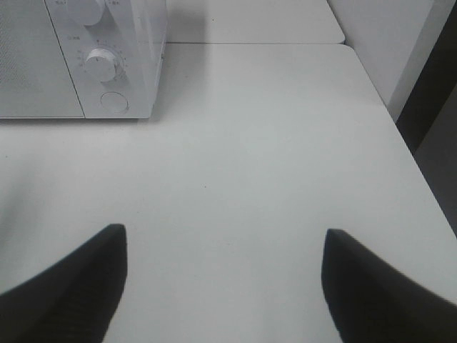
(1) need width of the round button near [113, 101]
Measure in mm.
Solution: 35
